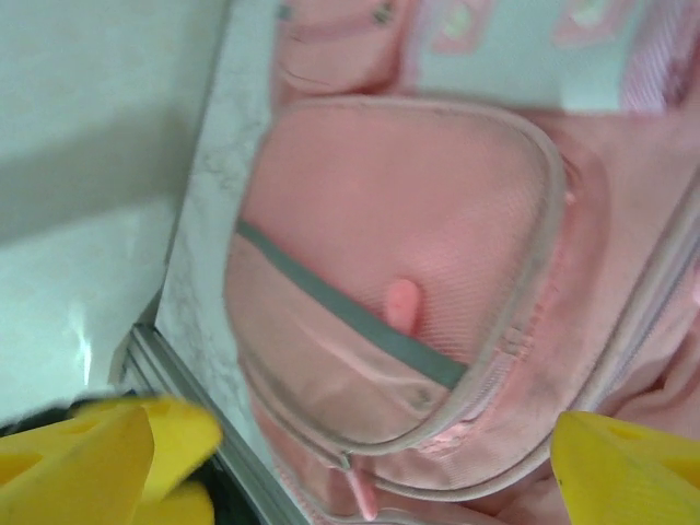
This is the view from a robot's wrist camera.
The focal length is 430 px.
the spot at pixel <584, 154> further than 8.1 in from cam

no

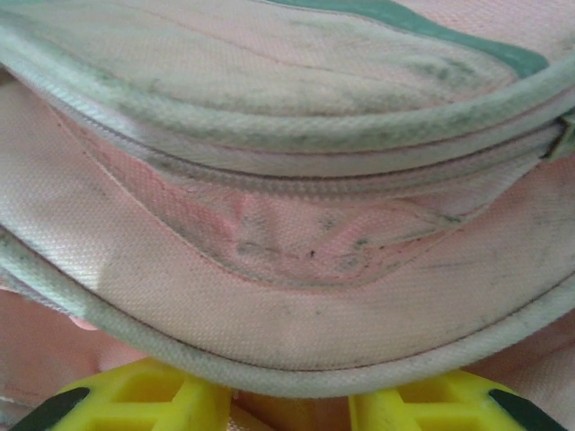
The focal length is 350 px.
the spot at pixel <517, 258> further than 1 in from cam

yes

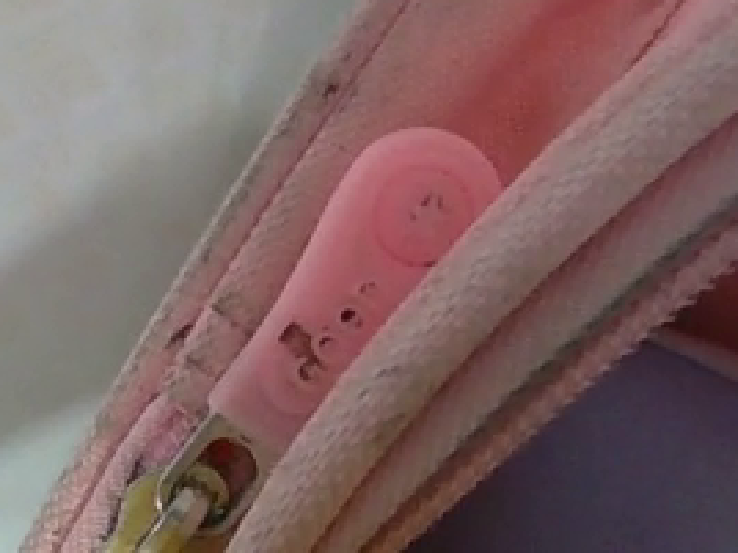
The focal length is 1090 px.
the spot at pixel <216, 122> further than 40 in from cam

no

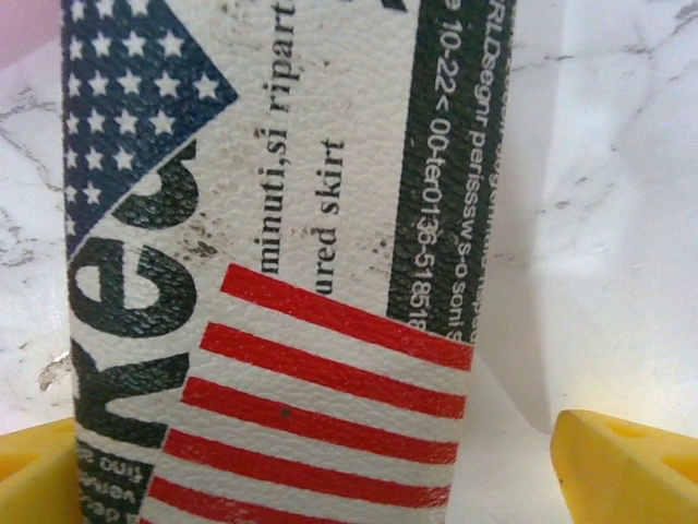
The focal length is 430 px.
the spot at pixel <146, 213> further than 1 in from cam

yes

